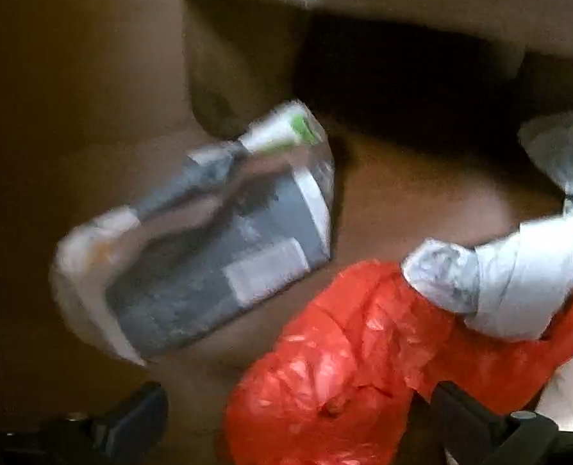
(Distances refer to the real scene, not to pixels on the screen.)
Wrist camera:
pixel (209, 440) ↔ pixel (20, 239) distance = 12 cm.
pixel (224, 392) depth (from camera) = 19 cm.
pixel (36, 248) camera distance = 19 cm.
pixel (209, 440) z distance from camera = 18 cm.
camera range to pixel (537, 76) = 18 cm.
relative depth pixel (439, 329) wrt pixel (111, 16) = -3 cm.
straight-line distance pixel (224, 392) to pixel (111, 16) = 18 cm.
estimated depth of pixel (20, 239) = 19 cm.
